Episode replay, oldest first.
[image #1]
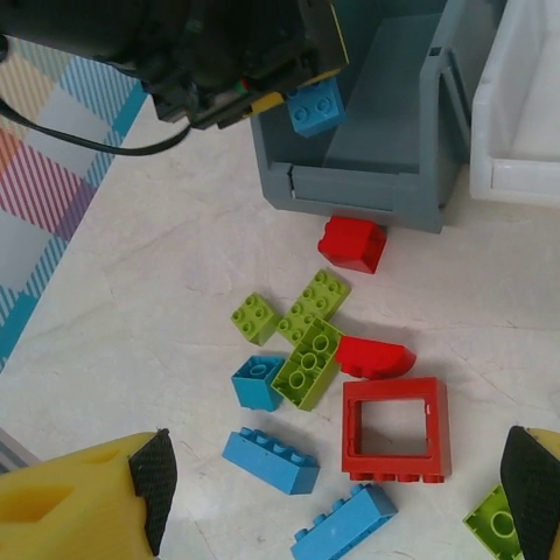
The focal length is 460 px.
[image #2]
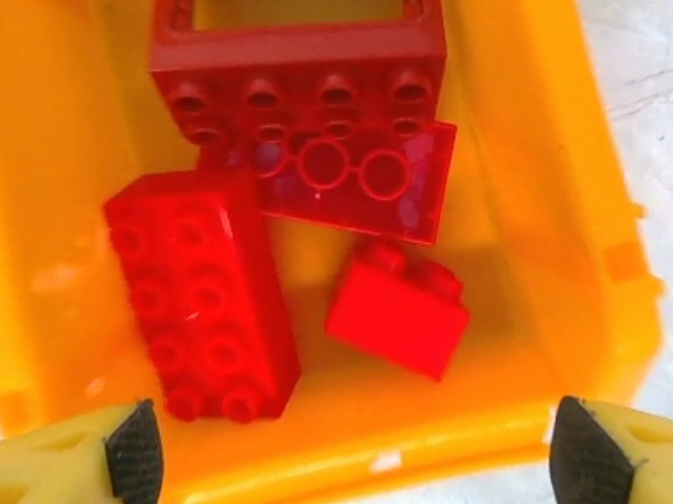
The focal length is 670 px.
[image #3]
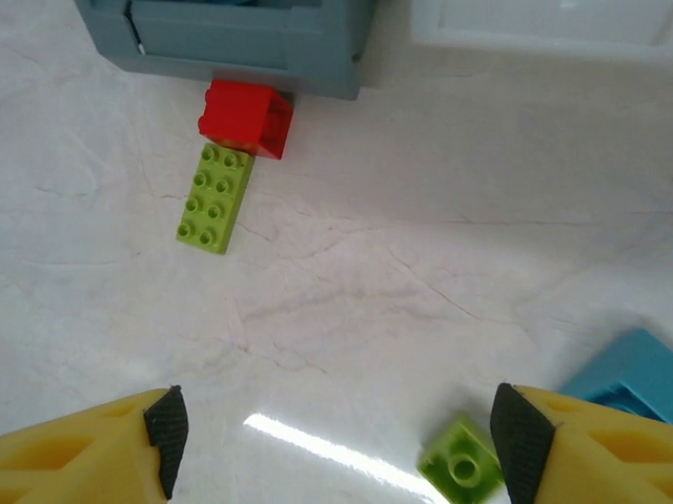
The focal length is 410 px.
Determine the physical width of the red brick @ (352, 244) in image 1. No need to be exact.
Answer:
~0.05 meters
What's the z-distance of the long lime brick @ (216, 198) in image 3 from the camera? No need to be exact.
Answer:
~0.25 meters
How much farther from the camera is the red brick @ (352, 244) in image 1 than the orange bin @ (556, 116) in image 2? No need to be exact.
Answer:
0.23 meters
